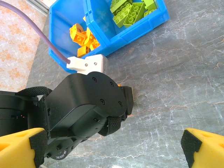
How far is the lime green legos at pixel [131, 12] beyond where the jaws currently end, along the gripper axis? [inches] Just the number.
13.1
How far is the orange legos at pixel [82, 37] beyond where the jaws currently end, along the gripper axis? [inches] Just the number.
14.9
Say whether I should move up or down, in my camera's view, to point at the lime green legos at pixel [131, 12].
up
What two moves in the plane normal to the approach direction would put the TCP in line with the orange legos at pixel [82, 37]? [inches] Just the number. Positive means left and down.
(+3.8, -0.5)
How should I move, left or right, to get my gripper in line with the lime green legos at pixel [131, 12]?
right
